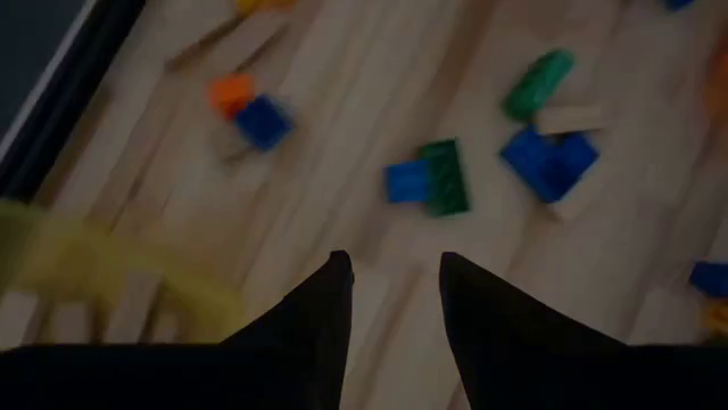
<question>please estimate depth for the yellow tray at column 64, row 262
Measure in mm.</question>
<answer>Approximately 291 millimeters.</answer>
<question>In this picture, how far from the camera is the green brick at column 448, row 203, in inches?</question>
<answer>12.1 inches or so.</answer>
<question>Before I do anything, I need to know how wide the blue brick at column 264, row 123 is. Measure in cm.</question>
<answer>roughly 3.5 centimeters</answer>
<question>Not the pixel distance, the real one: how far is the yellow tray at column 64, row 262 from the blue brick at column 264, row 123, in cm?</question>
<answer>Around 19.6 centimeters, point to point.</answer>
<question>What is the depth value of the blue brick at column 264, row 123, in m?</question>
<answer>It's roughly 0.281 meters from the lens.</answer>
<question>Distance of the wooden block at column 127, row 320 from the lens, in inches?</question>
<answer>I'd estimate 11.1 inches.</answer>
